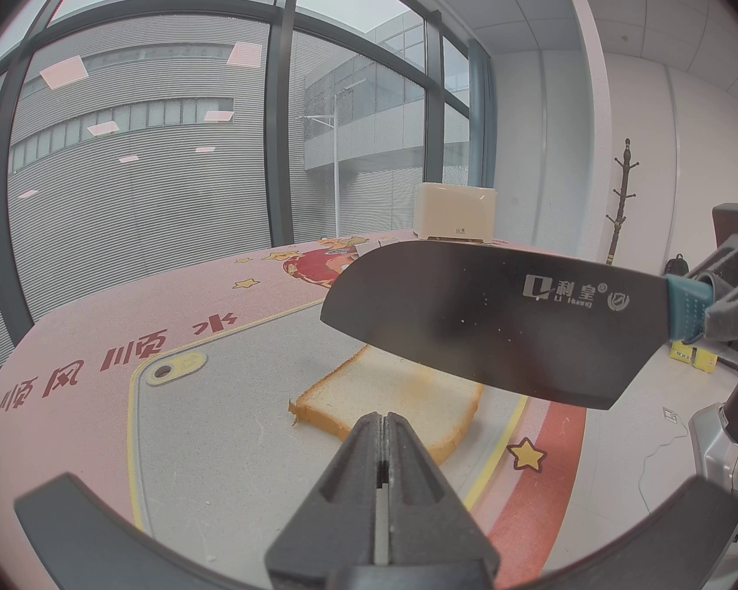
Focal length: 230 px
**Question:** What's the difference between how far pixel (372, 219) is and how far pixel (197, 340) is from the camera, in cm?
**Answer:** 147.4 cm.

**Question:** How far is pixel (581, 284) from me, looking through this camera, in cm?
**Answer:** 6.2 cm.

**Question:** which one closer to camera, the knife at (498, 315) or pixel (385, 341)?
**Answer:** The knife at (498, 315).

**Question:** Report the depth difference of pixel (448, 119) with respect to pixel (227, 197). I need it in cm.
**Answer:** 91.0 cm.

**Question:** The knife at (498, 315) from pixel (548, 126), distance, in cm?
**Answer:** 309.5 cm.

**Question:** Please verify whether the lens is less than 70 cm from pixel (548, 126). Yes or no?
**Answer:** No.

